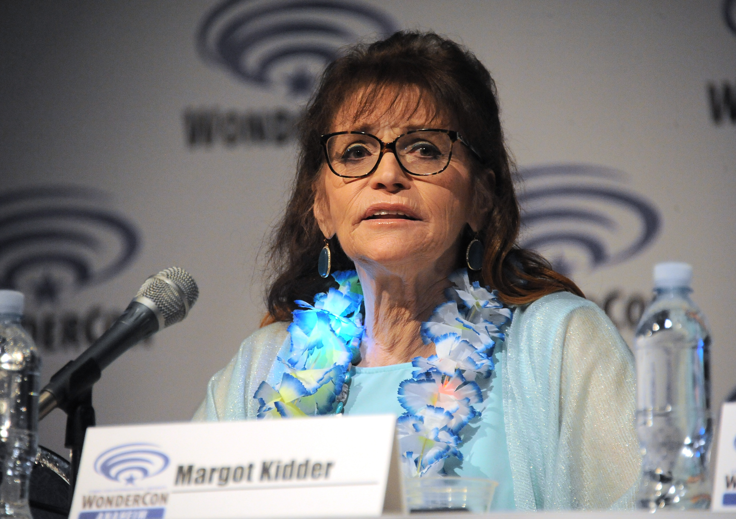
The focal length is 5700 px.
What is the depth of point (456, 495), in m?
4.035
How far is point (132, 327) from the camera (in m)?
4.210
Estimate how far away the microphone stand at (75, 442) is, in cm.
419.1
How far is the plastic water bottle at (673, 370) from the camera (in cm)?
407.9
